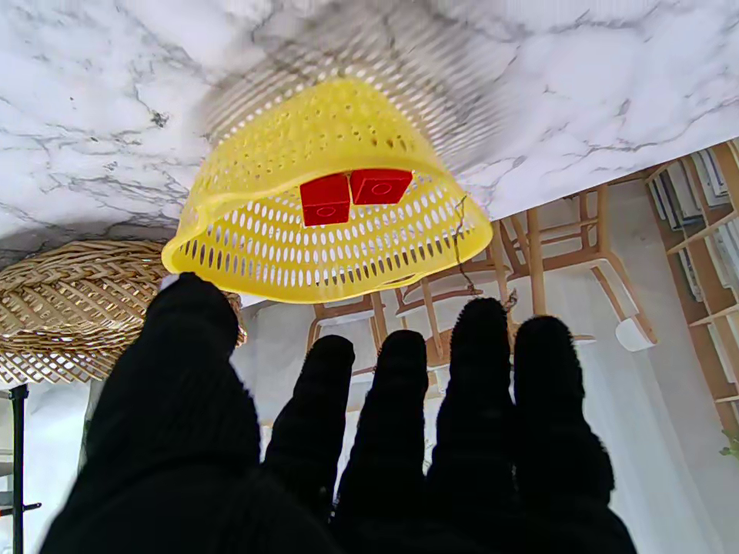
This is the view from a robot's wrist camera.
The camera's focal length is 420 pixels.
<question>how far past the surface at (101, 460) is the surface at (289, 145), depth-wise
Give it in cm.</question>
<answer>about 12.7 centimeters</answer>
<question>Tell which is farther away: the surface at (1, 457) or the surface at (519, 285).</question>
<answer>the surface at (1, 457)</answer>
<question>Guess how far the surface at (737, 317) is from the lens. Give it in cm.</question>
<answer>about 59.4 centimeters</answer>
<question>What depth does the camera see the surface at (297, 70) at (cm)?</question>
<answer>about 20.3 centimeters</answer>
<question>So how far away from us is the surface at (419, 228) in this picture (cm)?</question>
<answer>about 30.2 centimeters</answer>
